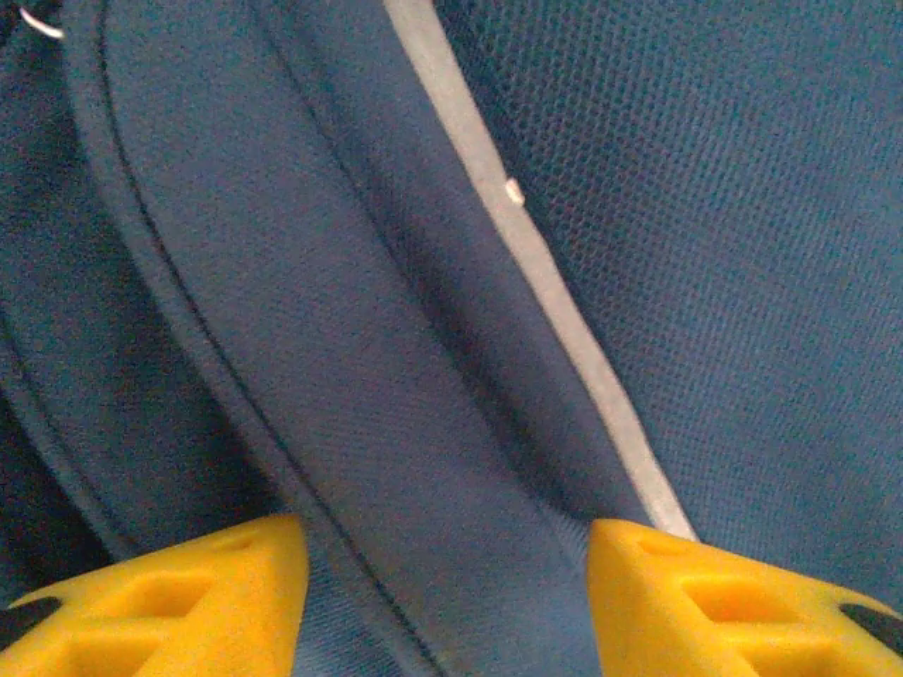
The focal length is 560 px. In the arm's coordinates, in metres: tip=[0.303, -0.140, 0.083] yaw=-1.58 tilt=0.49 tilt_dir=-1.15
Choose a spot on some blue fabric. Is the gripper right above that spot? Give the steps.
Blue fabric: at (423, 423)
Going straight down, the gripper lands at: (442, 540)
Gap right in the image ≈ -0.001 m
Gap up in the image ≈ 0.020 m
Image right, in the arm's axes = (cos(yaw), sin(yaw)) = (cos(-1.58), sin(-1.58)) = (-0.009, -1.000)
Image up, in the arm's axes = (-sin(yaw), cos(yaw)) = (1.000, -0.009)
Move = gap right · image right + gap up · image up = -0.001 · (-0.009, -1.000) + 0.020 · (1.000, -0.009) = (0.020, 0.001) m
Goal = tip + move = (0.303, -0.140) + (0.020, 0.001) = (0.323, -0.139) m
Length of the move = √(0.020² + 0.001²) = 0.02002 m
Lined up (within 0.02 m)? 0.02002 ≥ 0.02, so no
